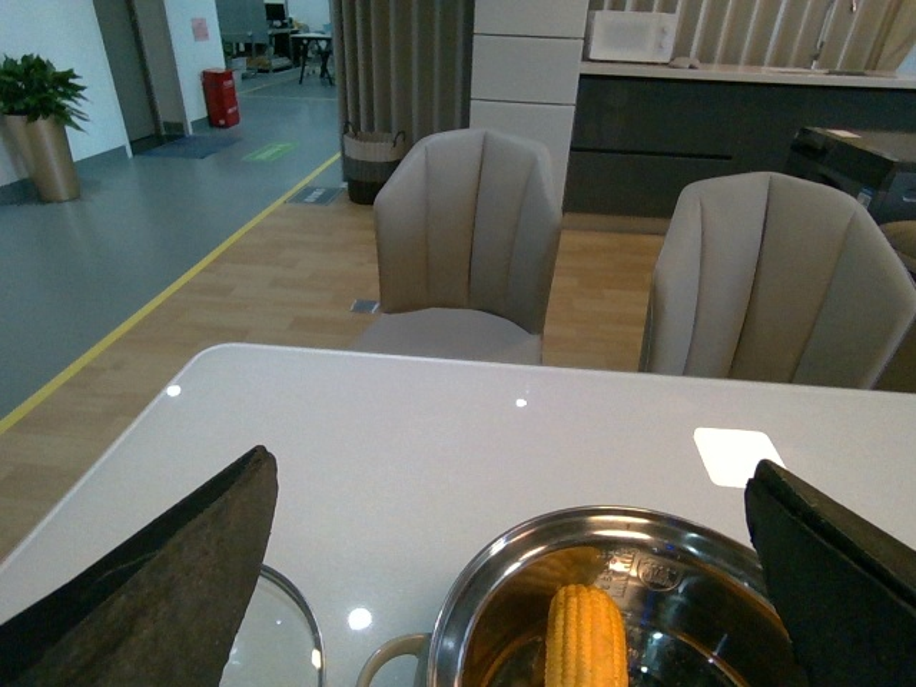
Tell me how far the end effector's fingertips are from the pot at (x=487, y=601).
Roughly 0.26 m
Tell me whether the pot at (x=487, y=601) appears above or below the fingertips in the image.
Below
